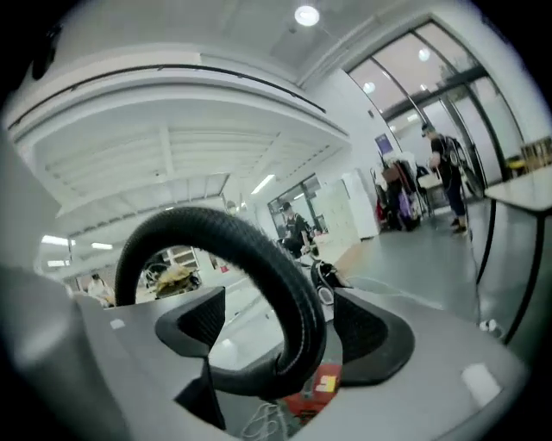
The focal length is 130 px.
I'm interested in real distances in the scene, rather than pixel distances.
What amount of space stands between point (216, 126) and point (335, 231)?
12.529 feet

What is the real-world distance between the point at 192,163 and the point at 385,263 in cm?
368.2

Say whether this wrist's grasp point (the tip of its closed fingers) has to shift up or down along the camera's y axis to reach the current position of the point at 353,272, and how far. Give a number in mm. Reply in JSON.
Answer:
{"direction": "down", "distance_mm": 679}

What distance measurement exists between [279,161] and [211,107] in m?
2.614

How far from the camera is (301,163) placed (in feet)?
13.809

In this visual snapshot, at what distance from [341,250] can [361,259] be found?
1.529m

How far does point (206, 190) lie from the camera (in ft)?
4.275

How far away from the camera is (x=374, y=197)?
9.612ft

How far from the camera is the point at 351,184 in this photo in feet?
10.245

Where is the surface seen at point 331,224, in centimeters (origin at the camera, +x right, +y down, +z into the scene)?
(168.9, 3.4, 379.7)

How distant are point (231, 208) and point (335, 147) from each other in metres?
3.724

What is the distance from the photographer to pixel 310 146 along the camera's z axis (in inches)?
128.72

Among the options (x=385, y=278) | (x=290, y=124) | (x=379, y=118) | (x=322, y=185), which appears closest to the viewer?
(x=385, y=278)

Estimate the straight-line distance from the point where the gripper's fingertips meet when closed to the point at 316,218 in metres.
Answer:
5.310

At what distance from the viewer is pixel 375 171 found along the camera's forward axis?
2.451m

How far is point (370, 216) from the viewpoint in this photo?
2800 millimetres

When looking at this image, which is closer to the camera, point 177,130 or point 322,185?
point 177,130

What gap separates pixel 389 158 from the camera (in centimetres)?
232.3

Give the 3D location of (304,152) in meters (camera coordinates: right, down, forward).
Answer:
(0.808, -2.052, 3.454)

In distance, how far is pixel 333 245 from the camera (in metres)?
3.869

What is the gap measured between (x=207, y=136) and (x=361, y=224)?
150.07 inches

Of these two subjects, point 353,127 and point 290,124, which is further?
point 353,127

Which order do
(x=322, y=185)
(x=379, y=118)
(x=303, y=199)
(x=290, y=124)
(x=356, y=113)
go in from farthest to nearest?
1. (x=303, y=199)
2. (x=322, y=185)
3. (x=356, y=113)
4. (x=379, y=118)
5. (x=290, y=124)

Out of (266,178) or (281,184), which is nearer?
(266,178)

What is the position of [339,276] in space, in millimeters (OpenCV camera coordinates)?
(606, 514, 1132)

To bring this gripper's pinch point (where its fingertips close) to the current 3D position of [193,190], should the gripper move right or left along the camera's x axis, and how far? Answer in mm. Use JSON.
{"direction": "left", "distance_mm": 824}

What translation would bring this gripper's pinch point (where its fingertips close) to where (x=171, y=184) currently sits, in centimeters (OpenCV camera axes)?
(-86.4, -37.4, 79.2)
